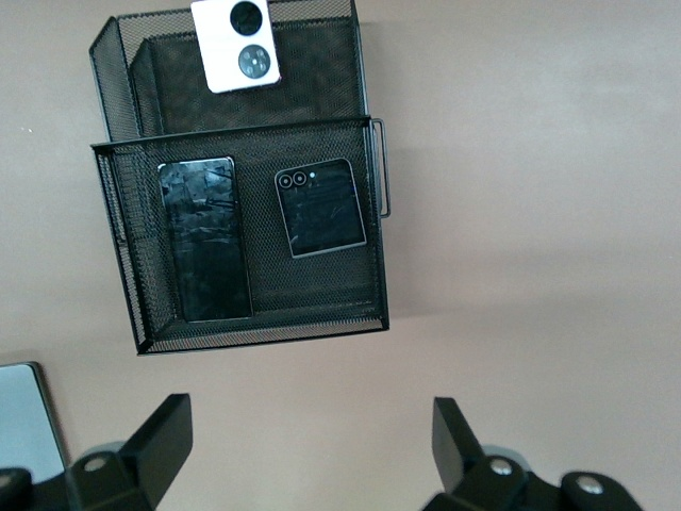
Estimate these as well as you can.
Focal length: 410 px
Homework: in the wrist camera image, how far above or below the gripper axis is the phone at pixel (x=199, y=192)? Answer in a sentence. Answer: Moving 9.4 centimetres up aligns it.
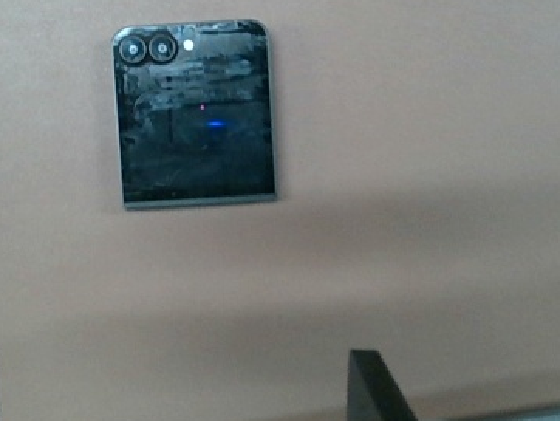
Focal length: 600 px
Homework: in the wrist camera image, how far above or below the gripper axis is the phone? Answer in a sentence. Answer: Moving 7.6 centimetres up aligns it.
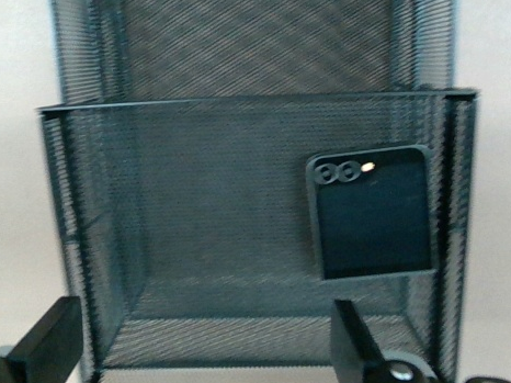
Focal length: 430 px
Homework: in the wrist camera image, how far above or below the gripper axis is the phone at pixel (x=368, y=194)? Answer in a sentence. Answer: Moving 2.5 centimetres up aligns it.
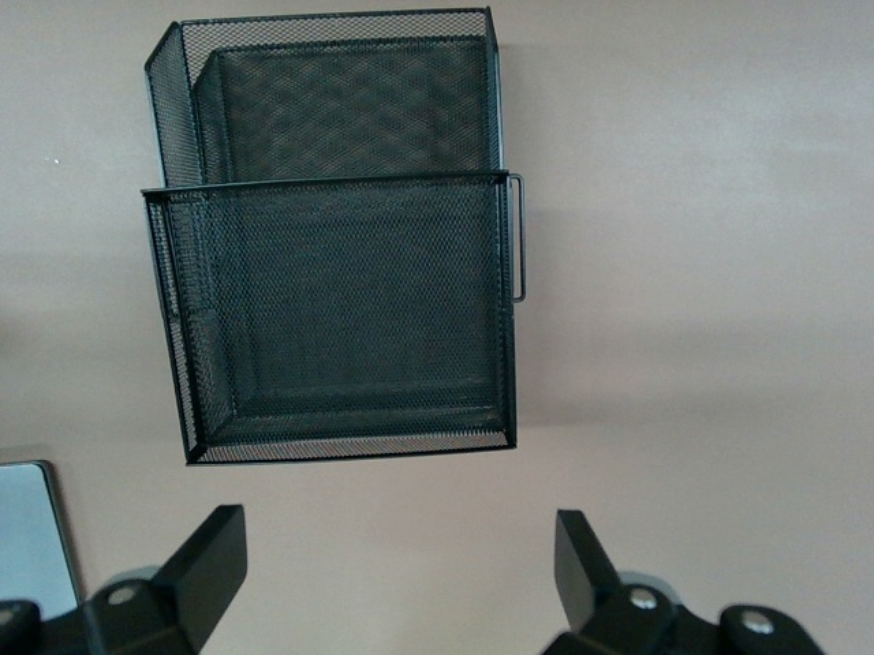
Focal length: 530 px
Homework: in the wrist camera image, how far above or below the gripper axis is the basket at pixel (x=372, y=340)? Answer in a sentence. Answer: Moving 0.8 centimetres up aligns it.
